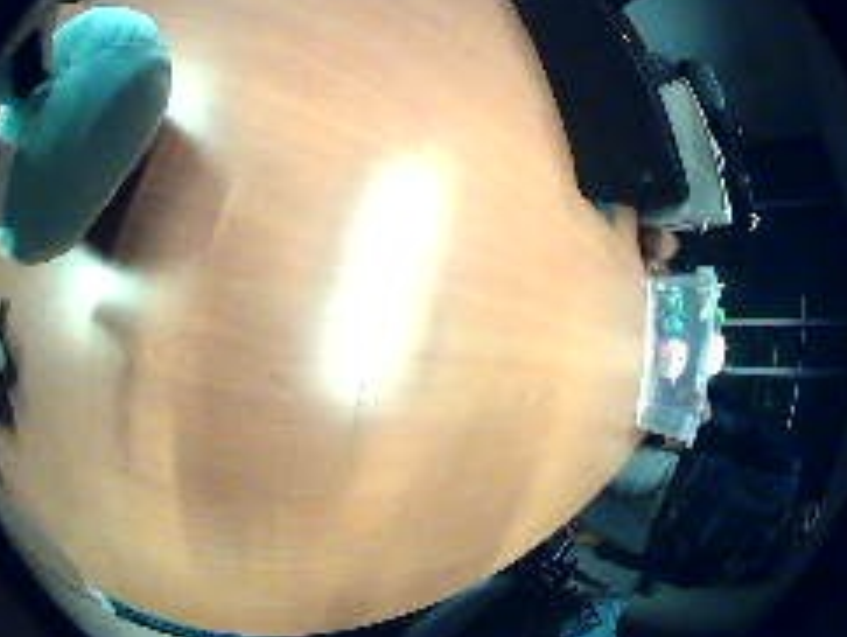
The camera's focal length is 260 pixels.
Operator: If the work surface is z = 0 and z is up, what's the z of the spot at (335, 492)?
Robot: 0.000 meters
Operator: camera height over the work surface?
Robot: 0.153 meters
